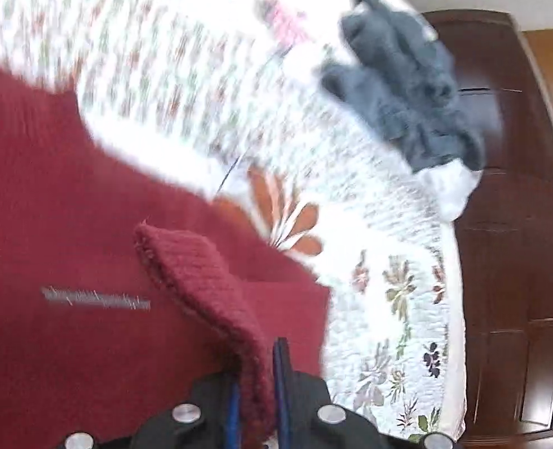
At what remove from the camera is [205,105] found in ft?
1.045

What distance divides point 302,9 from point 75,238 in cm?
53.7

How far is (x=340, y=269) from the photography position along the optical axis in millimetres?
456

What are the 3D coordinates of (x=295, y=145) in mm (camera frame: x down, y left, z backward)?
(-98, -23, -421)

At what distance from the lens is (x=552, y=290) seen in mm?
866

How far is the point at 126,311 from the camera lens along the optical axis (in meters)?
0.224

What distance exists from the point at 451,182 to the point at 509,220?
300 millimetres

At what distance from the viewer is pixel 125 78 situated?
0.830 ft

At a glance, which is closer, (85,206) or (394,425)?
(85,206)

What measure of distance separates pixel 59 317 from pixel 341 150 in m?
0.436

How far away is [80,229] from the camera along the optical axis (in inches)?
8.36

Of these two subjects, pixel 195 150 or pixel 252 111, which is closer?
pixel 195 150

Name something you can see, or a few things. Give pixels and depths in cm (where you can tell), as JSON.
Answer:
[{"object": "sleeve", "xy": [199, 278]}, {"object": "bed", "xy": [378, 167], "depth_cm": 61.5}, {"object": "dark wooden headboard", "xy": [515, 232], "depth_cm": 94.7}]

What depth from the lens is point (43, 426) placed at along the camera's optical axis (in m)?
0.155

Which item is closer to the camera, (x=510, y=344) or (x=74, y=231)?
(x=74, y=231)

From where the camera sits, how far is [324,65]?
539mm

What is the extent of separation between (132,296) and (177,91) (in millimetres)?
188

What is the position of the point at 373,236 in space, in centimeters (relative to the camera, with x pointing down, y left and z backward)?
(1.9, -16.3, -56.9)
